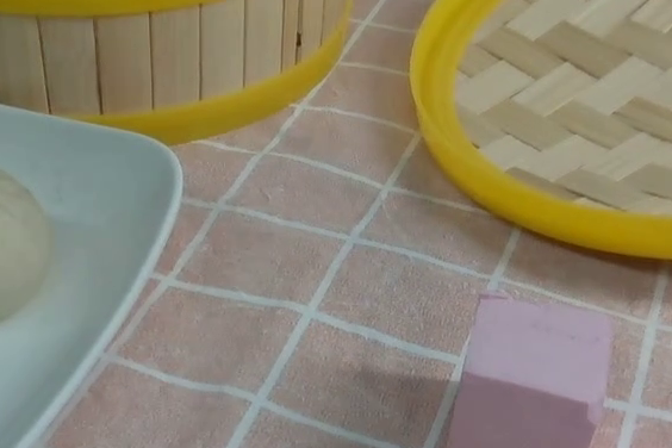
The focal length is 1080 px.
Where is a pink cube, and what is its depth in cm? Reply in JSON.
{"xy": [530, 397], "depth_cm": 26.5}
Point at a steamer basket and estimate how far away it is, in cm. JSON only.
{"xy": [144, 19], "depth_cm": 37.0}
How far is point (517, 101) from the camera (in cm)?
41.5
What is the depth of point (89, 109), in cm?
38.9
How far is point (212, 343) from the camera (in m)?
0.322
